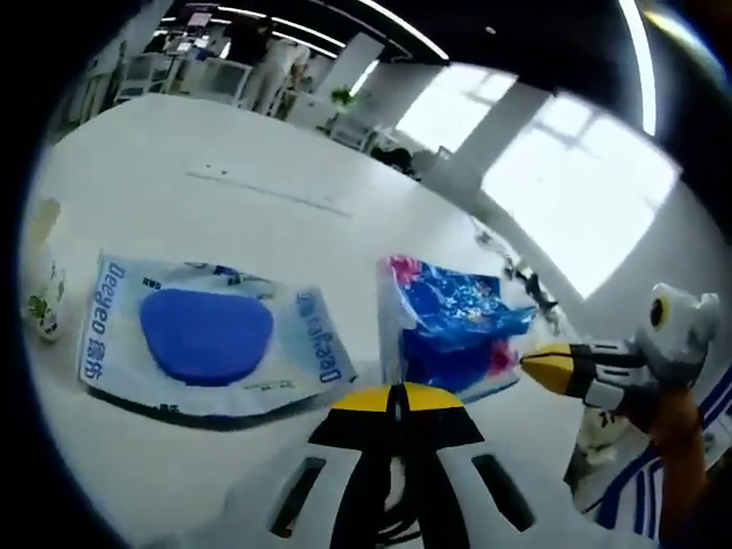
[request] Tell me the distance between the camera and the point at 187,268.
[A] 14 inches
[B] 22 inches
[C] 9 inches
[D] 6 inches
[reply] D
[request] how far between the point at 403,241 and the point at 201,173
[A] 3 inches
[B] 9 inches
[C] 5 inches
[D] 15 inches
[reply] D
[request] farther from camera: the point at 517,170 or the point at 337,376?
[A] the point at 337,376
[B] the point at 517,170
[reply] B
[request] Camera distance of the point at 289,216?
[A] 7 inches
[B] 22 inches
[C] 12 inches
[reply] C
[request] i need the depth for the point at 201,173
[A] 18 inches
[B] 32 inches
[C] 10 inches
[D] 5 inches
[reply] C
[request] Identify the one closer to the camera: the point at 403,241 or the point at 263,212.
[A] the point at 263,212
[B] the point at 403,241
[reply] A
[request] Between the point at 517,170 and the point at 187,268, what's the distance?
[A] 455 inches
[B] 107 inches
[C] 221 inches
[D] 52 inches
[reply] B
